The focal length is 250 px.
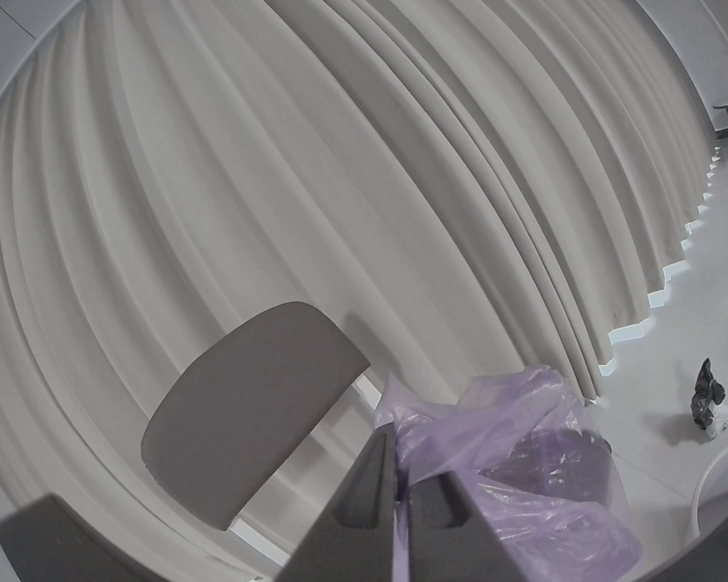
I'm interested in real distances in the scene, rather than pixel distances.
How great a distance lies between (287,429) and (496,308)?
1.890 ft

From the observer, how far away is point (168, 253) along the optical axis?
0.544m

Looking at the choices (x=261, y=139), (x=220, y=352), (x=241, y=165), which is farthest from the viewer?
(x=241, y=165)

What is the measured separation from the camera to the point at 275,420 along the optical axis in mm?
369

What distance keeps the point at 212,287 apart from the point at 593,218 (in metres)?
1.094

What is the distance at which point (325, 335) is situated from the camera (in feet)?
1.544

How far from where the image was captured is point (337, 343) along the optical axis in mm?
476

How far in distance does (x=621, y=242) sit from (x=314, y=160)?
3.158 feet

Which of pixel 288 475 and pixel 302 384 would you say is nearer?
pixel 302 384

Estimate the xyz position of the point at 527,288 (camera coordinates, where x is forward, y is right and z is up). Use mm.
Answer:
(541, 394, 8)

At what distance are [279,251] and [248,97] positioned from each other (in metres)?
0.383

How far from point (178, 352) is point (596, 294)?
1.172m

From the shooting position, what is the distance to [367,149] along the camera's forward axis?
51.3cm

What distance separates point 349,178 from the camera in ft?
1.816

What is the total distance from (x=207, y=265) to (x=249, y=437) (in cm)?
35.8

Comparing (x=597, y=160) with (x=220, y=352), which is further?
(x=597, y=160)

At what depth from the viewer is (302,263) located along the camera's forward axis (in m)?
0.590

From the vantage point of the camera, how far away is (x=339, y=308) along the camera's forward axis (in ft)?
1.999

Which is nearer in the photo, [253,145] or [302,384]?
[302,384]

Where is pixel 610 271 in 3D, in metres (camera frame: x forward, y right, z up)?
(0.638, 0.845, 0.075)

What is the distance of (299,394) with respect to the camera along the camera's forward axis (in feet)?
1.328

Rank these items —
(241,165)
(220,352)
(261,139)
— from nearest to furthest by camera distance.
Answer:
(220,352) → (261,139) → (241,165)

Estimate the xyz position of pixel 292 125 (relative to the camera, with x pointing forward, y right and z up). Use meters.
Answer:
(0.528, -0.173, 0.384)
